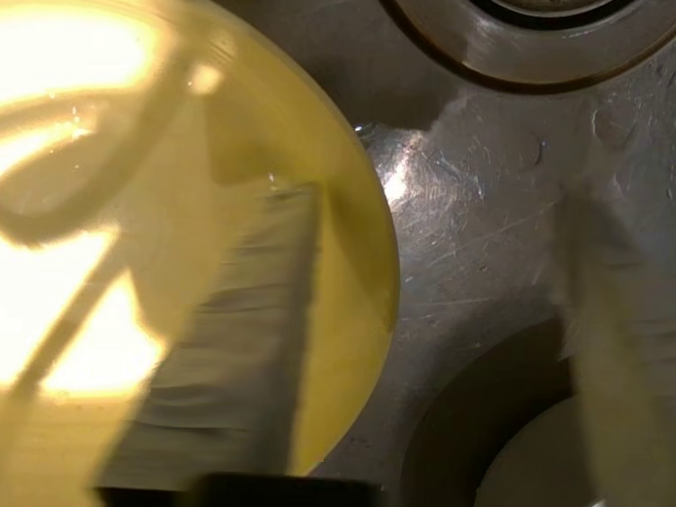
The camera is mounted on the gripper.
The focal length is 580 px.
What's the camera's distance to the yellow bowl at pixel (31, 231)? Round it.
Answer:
Roughly 15 cm
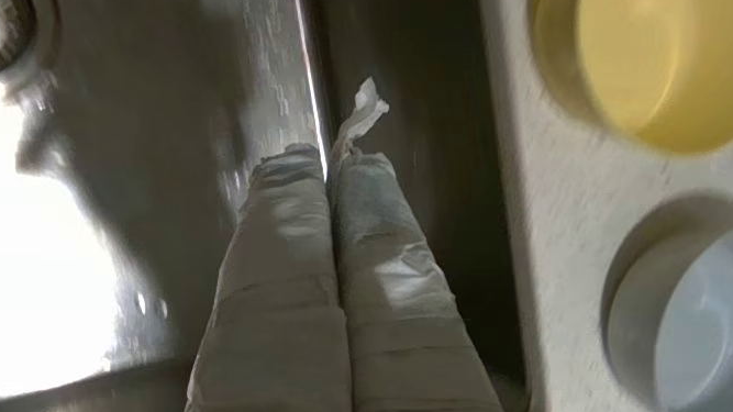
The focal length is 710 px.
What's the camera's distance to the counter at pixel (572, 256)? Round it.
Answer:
Roughly 38 cm
